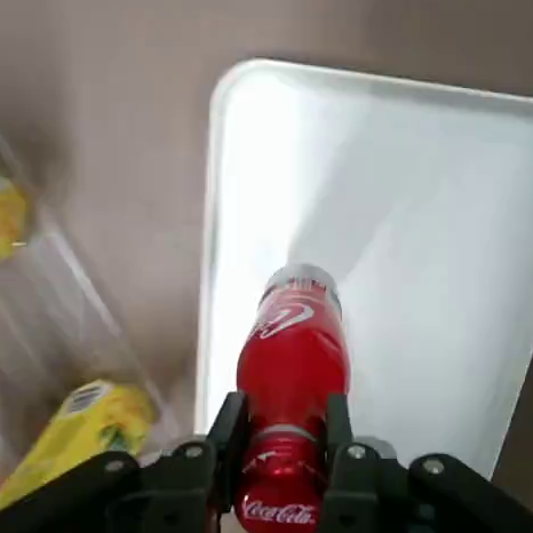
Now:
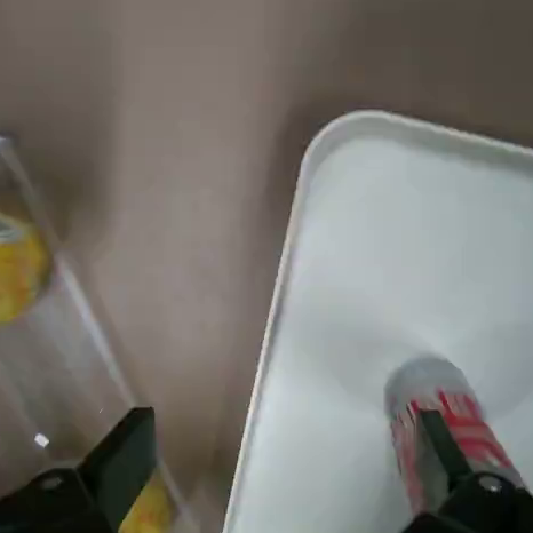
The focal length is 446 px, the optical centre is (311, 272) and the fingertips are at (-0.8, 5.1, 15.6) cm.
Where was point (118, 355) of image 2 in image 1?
[96, 284]
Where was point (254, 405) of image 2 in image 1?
[205, 315]
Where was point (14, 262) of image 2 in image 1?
[2, 205]
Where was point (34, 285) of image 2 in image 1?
[21, 226]
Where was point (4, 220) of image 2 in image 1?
out of view
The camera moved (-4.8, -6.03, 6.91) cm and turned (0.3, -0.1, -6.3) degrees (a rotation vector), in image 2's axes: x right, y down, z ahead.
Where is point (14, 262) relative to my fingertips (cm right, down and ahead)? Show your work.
In image 1: (2, 205)
Lens distortion: small
Without the rotation = (2, 205) rotated by (-0.3, 0.1, 6.3) degrees = (13, 174)
Shift in y = 174 - 262 = -88 px
Pixels from centre = 174 - 272 = -98 px
Depth = (focal length · move down - pixels from centre · move ahead) / shift = (446 · (-6.03) - (-98) · 6.91) / (-88) = (-2689.38 - (-677.18)) / (-88) = -2012.2 / (-88) = 22.9 cm
Right of the camera ≈ -15.5 cm
Down from the camera ≈ -0.5 cm
Offset = (right, down, depth) - fingertips = (-15.5, -0.5, 22.9) - (-0.8, 5.1, 15.6) = (-14.7, -5.6, 7.3) cm
If I closed now, would that point be between the fingertips? no
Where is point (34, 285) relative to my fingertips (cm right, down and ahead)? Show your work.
In image 1: (21, 226)
Lens distortion: small
Without the rotation = (21, 226) rotated by (-0.3, 0.1, 6.3) degrees = (29, 197)
Shift in y = 197 - 285 = -88 px
Pixels from centre = 197 - 272 = -75 px
Depth = (focal length · move down - pixels from centre · move ahead) / shift = (446 · (-6.03) - (-75) · 6.91) / (-88) = (-2689.38 - (-518.25)) / (-88) = -2171.13 / (-88) = 24.7 cm
Right of the camera ≈ -15.5 cm
Down from the camera ≈ 0.7 cm
Offset = (right, down, depth) - fingertips = (-15.5, 0.7, 24.7) - (-0.8, 5.1, 15.6) = (-14.7, -4.4, 9.1) cm
If I closed now, would that point be between the fingertips? no
